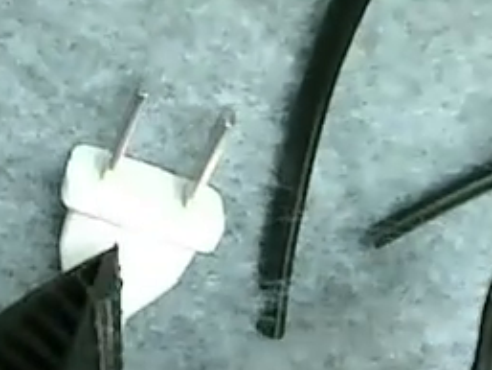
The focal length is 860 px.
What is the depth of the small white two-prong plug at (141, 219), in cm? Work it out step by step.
Actual size: about 2.4 cm
Opposite edges: (66, 217), (225, 223)
Apparent size = sqrt((225 - 66)^2 + (223 - 217)^2) = 159 px
Distance = focal length * actual size / apparent size = 860 * 2.4 / 159 = 13.0 cm
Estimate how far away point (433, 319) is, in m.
0.14
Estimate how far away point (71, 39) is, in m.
0.12
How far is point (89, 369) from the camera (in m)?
0.11
